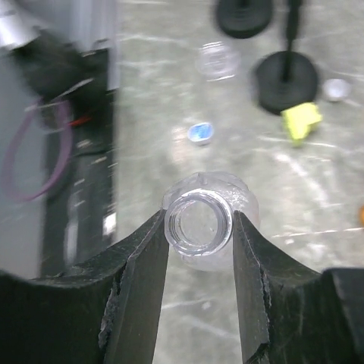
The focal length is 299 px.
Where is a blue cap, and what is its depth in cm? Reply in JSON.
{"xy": [200, 132], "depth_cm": 46.4}
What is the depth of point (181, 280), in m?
0.41
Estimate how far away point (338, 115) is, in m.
0.44
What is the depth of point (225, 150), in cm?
45.7
